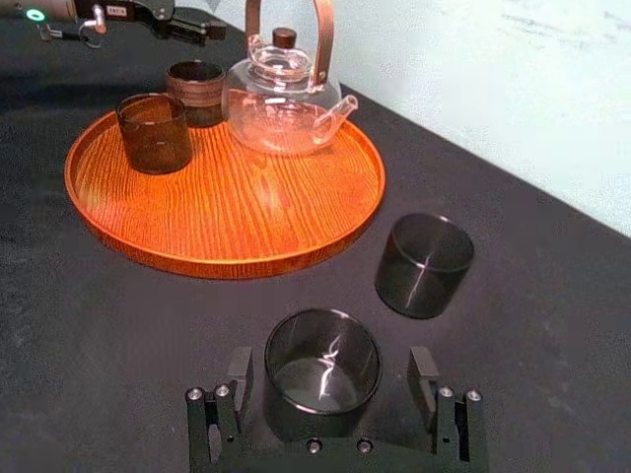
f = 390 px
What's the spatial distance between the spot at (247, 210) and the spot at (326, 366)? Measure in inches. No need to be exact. That's roughly 7 inches.
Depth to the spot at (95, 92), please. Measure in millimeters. It's 523 millimeters away.
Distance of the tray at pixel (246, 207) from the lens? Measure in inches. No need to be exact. Looks like 15 inches.
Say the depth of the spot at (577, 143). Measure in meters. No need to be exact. 0.43 meters, roughly.
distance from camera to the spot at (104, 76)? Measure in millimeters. Somewhere near 561 millimeters.
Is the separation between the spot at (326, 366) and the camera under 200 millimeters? No.
